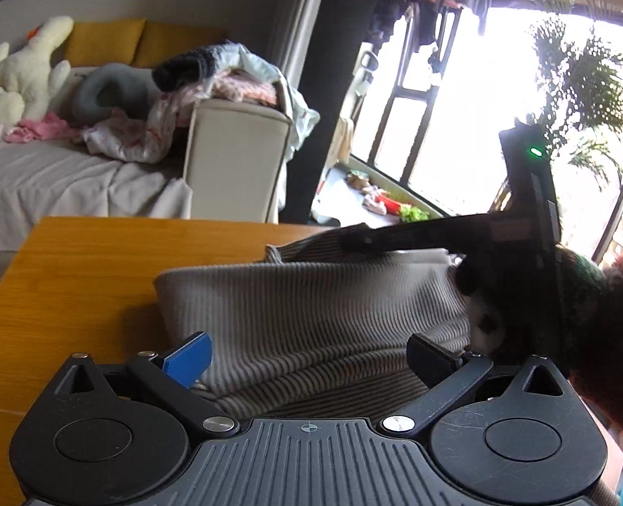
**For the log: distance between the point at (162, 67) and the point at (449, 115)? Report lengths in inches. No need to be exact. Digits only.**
101

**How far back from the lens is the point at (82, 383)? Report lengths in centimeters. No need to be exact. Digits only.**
7

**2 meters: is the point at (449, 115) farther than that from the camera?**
yep

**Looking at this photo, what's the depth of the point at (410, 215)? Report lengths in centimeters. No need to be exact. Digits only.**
239

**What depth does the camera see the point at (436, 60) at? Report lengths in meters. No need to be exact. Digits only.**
2.34

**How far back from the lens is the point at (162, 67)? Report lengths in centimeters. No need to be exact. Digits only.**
62

